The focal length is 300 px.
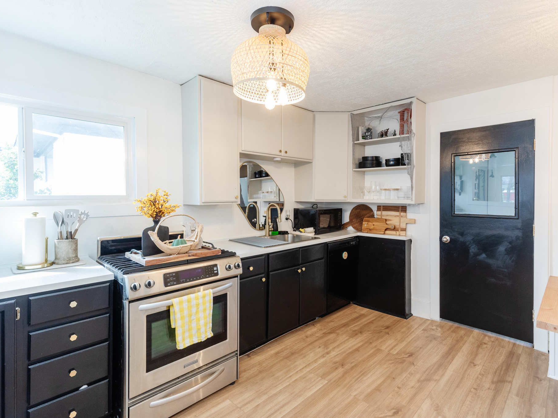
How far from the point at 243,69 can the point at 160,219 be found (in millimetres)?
1151

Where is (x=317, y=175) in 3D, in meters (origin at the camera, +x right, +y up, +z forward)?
(0.47, 0.40, 3.62)

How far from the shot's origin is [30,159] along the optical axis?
6.91 feet

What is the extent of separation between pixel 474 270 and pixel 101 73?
373 centimetres

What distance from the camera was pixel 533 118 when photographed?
2.61 meters

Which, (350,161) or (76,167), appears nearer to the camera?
(76,167)

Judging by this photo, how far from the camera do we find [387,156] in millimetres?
3589

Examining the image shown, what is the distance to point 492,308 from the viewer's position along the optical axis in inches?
112

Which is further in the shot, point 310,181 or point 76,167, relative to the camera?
point 310,181

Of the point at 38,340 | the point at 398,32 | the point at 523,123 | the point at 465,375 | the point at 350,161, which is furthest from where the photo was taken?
the point at 350,161

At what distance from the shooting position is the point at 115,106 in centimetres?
239

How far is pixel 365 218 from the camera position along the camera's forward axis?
145 inches

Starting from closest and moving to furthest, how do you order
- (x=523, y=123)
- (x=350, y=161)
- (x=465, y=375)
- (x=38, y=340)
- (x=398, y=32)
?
(x=38, y=340) < (x=398, y=32) < (x=465, y=375) < (x=523, y=123) < (x=350, y=161)

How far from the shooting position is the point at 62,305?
161 cm

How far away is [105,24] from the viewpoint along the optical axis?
1.84 metres

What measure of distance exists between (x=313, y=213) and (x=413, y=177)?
117 cm

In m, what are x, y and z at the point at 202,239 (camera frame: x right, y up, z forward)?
(-0.70, -0.28, 2.80)

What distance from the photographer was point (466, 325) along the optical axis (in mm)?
3037

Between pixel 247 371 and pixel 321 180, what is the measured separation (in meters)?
2.19

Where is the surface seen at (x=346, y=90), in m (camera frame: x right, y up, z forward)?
(0.66, 1.15, 2.91)

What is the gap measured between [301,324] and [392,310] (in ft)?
3.70

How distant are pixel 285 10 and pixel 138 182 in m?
1.72

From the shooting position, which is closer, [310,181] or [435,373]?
[435,373]
